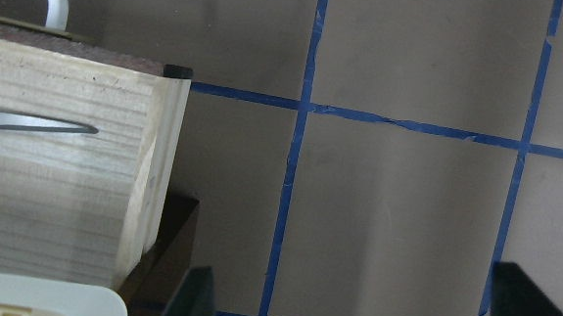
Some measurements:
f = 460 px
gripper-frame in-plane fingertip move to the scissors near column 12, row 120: 236 millimetres left / 31 millimetres up.
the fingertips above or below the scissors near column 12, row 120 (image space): Below.
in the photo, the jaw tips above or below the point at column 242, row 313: Above.
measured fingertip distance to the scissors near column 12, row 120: 297 millimetres.
